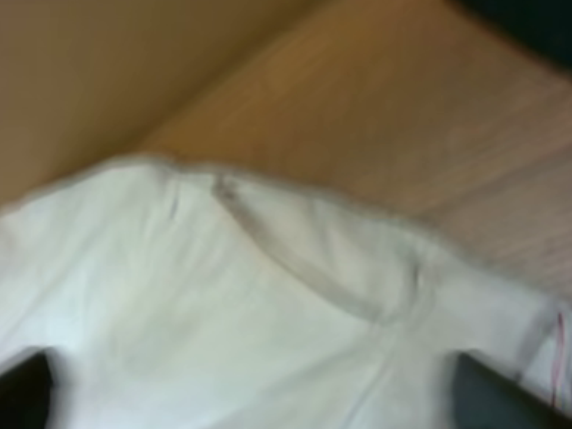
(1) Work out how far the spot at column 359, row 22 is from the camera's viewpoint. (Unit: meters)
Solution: About 0.298 meters
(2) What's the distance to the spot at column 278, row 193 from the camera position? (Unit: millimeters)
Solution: About 294 millimeters
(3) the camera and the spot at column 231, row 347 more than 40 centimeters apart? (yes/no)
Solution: No
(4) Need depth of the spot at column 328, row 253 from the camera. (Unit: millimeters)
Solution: About 264 millimeters
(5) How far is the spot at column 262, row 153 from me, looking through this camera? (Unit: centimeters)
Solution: About 31.0 centimeters
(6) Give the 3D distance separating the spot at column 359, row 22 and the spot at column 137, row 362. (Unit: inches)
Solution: About 10.4 inches
